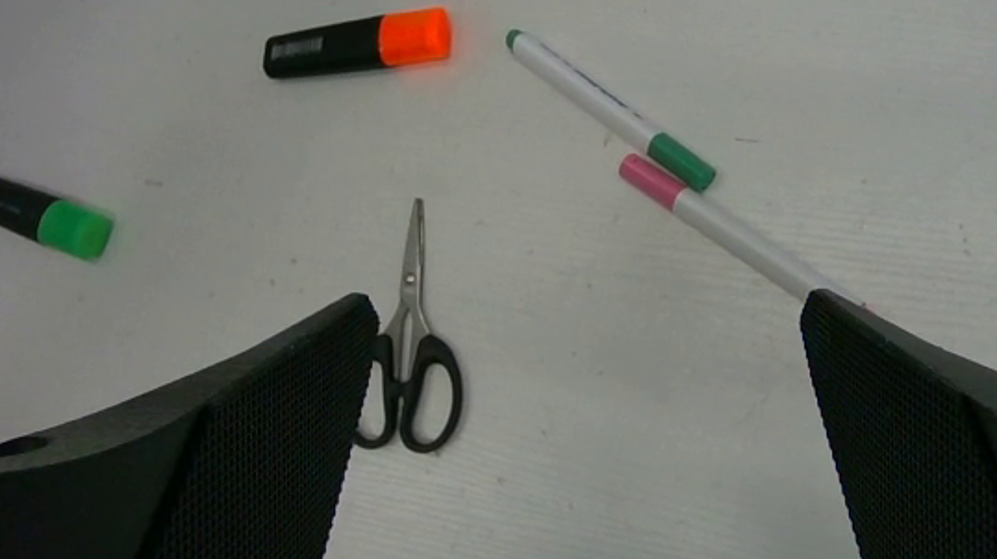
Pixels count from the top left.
1. What's the overall length of the green cap seen at (x=75, y=230)? Use meters.
roughly 0.04 meters
2. In this image, is the green cap seen at (x=75, y=230) narrower than 0.01 meters? Yes or no?
no
3. I'd like to know which is nearer the camera: the green cap seen at (x=75, y=230) or the scissors.
the scissors
